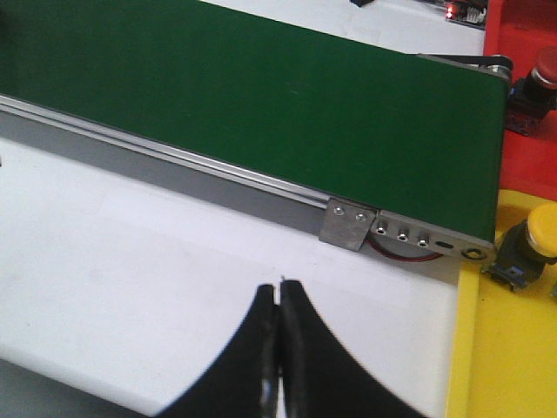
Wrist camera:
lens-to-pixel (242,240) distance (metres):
0.350
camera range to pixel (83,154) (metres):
0.385
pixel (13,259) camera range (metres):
0.336
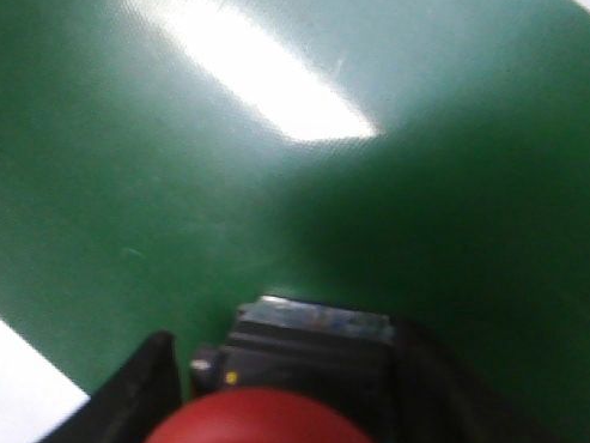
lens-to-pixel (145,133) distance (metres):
0.150
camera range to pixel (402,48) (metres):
0.140
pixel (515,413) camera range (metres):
0.082
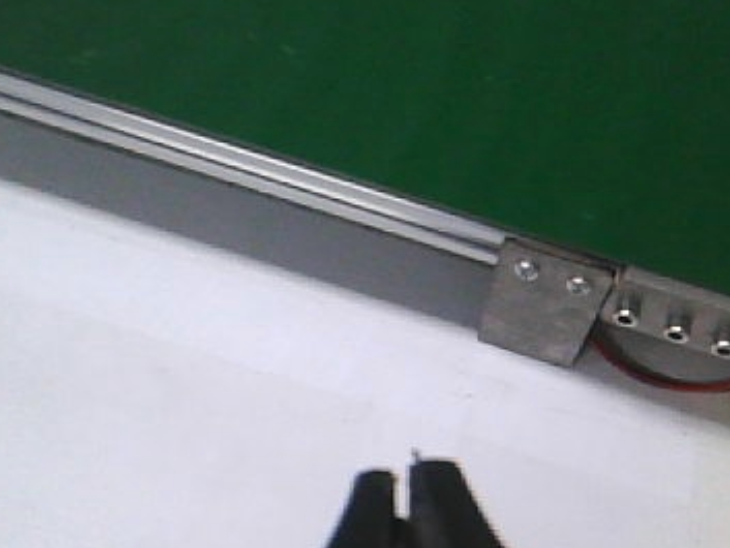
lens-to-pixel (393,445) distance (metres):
0.332
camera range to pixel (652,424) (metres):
0.337
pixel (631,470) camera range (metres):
0.330
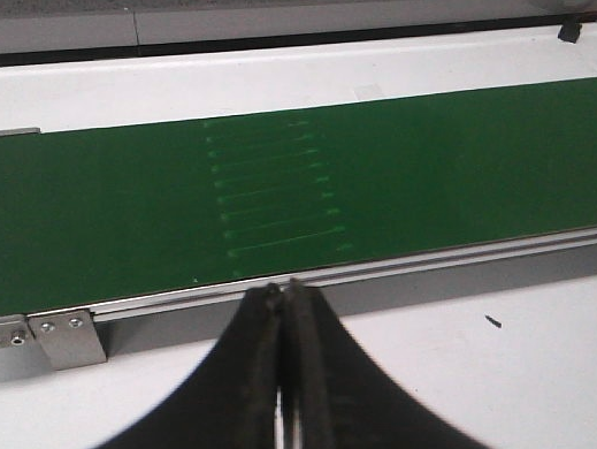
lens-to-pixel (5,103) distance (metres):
0.517
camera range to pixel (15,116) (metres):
0.507
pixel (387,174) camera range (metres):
0.408
